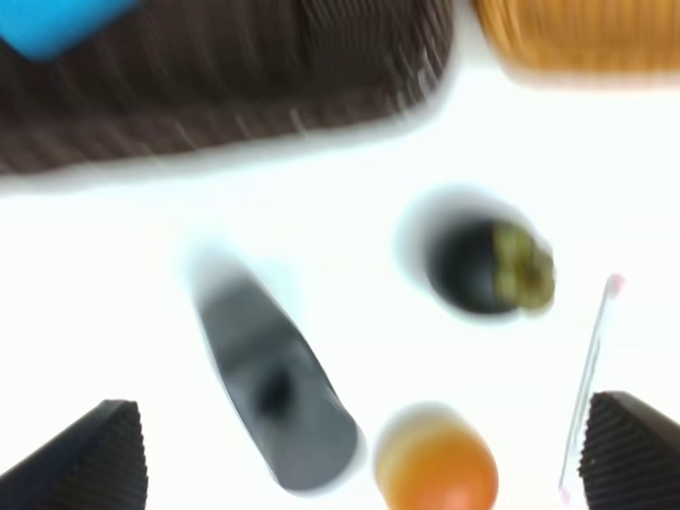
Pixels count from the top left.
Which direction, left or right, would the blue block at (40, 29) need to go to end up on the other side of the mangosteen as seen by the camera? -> right
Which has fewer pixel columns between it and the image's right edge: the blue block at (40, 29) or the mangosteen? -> the mangosteen
